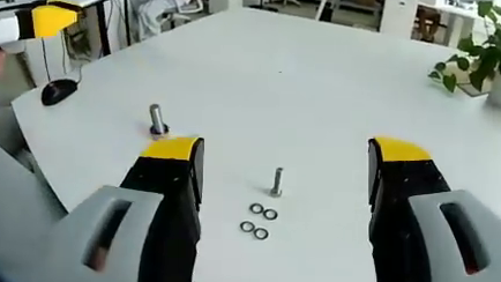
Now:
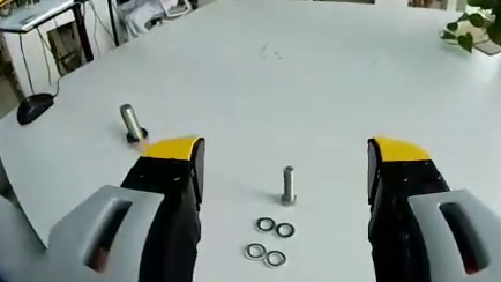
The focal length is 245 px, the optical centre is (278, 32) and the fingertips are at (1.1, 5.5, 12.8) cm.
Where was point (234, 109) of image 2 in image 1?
[240, 115]
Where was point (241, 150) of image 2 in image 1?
[243, 150]
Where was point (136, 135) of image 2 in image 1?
[159, 130]
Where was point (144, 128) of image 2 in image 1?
[166, 125]
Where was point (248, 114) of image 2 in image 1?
[251, 121]
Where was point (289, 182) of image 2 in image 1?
[278, 179]
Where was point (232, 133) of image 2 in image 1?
[234, 132]
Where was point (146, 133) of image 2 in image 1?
[167, 128]
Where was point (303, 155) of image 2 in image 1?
[295, 159]
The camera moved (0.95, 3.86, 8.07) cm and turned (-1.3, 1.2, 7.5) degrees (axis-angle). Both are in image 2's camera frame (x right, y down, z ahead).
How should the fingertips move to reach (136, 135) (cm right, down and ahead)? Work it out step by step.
Same point in image 1: (159, 130)
Lens distortion: too large to triangulate
Estimated depth ≈ 26.3 cm
Right of the camera ≈ -18.9 cm
Down from the camera ≈ 13.8 cm
From the fingertips = (right, down, depth) - fingertips = (-18.9, 13.8, 26.3) - (1.1, 5.5, 12.8) = (-20.0, 8.3, 13.5) cm
Between the fingers? no
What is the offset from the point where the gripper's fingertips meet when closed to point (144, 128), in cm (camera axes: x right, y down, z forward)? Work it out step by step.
Same point in image 1: (166, 125)
Lens distortion: too large to triangulate
Estimated depth ≈ 28.6 cm
Right of the camera ≈ -18.8 cm
Down from the camera ≈ 13.6 cm
From the fingertips = (right, down, depth) - fingertips = (-18.8, 13.6, 28.6) - (1.1, 5.5, 12.8) = (-19.9, 8.1, 15.8) cm
Between the fingers? no
